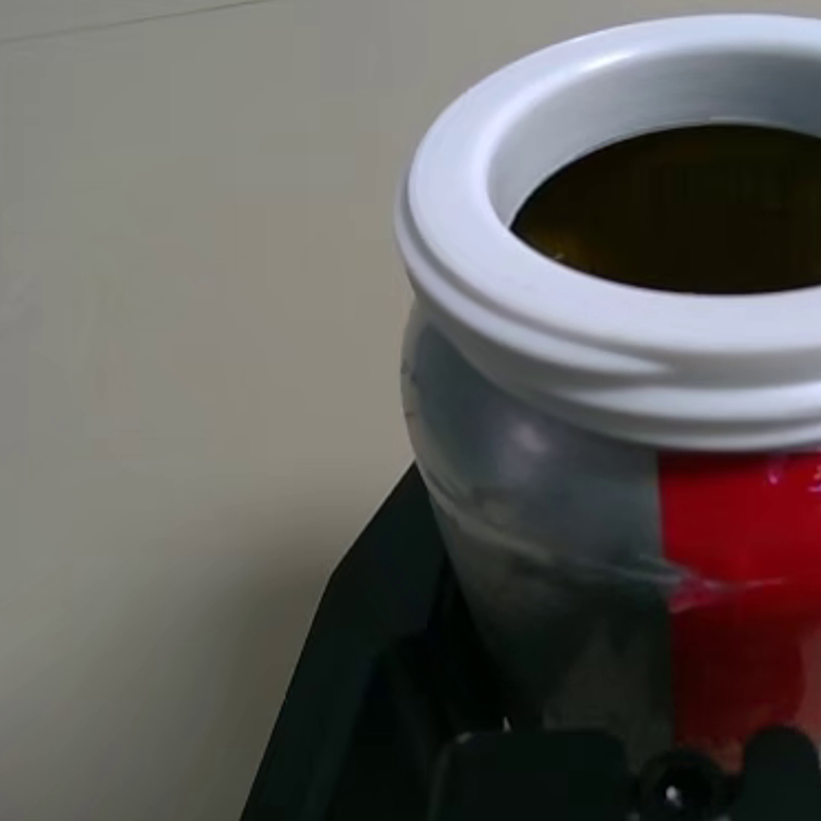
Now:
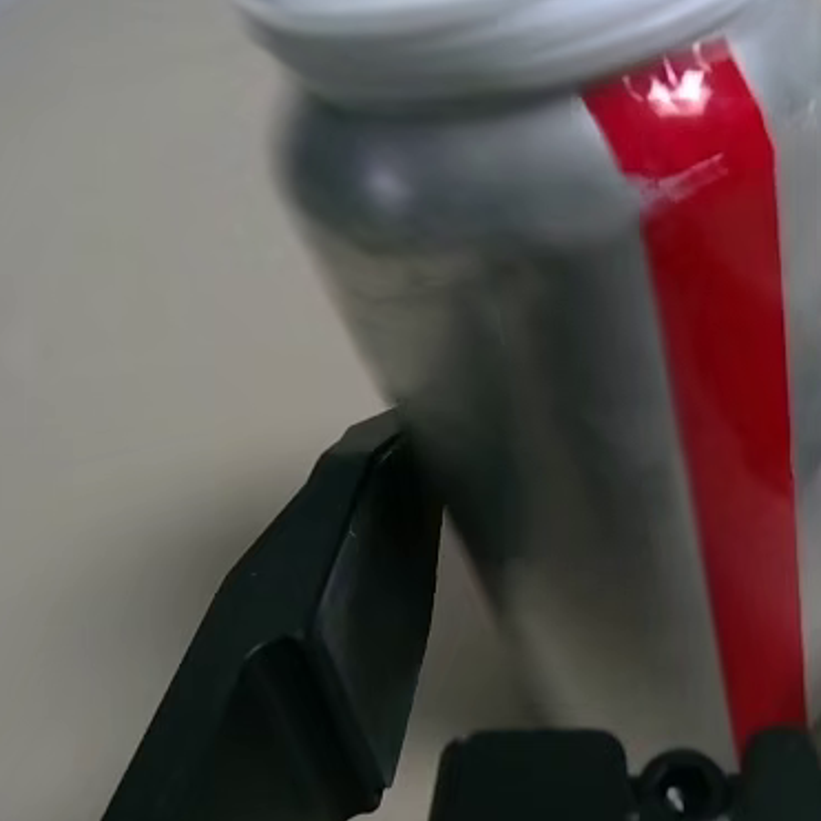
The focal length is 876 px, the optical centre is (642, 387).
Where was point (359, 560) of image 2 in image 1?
on the gripper
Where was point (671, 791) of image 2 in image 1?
on the gripper
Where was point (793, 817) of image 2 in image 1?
on the gripper
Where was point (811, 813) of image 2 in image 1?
on the gripper
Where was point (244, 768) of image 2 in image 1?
on the gripper
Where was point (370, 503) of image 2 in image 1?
on the gripper
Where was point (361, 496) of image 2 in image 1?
on the gripper
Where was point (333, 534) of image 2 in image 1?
on the gripper
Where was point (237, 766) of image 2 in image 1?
on the gripper
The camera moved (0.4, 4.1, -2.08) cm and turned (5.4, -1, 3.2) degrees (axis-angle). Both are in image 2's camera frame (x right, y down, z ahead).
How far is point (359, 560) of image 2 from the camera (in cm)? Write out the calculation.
In image 1: it moves with the camera, so can't triangulate
Depth ≈ 8.9 cm
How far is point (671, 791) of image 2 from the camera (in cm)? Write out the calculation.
In image 1: it moves with the camera, so can't triangulate
Depth ≈ 6.4 cm
